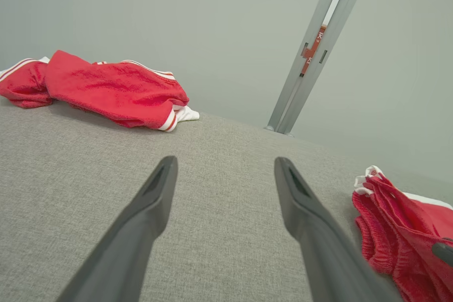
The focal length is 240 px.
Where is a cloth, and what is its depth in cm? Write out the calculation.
Position in the image: (133, 93)
Opposite edges: (4, 70), (186, 104)
Apparent size = sqrt((186 - 4)**2 + (104 - 70)**2) = 185 px
True size ~ 25.9 cm
Depth = focal length * true size / apparent size = 240 * 25.9 / 185 = 33.6 cm
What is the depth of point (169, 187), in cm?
9.1
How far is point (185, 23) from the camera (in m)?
0.64
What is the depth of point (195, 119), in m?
0.41
